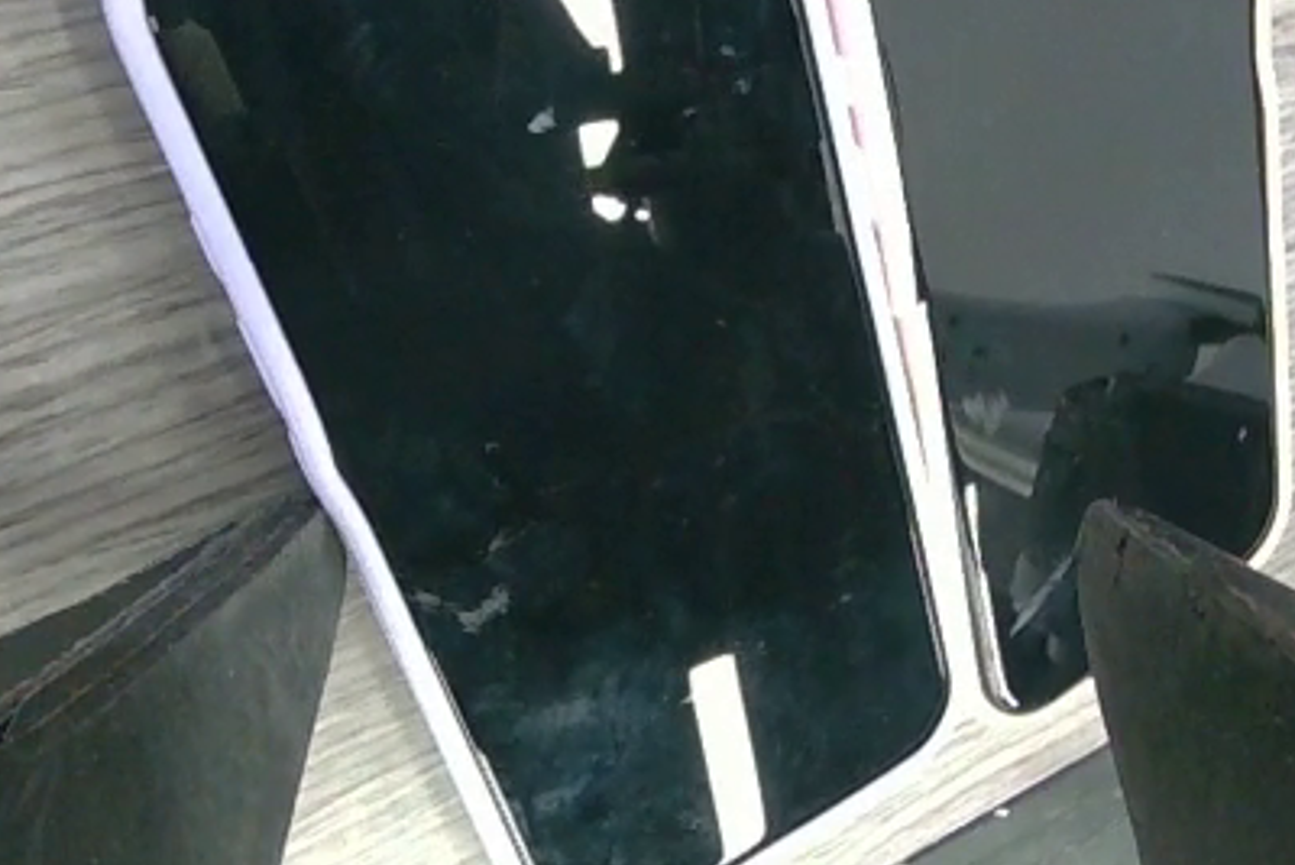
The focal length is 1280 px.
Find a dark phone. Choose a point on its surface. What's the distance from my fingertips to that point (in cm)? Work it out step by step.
Where the fingertips would meet: at (709, 529), depth ≈ 14.9 cm
Dark phone: at (493, 66), depth ≈ 13.5 cm
Ahead = object depth − fingertip depth = 13.5 − 14.9 = -1.4 cm
Right of the fingertips ≈ -2.3 cm
Down from the fingertips ≈ -5.1 cm
Straight-line distance = √(ahead² + right² + down²) = √((-1.4)² + (-2.3)² + (-5.1)²) = 5.8 cm
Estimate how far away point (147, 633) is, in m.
0.101
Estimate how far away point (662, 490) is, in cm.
16.1
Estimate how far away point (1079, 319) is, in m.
0.189
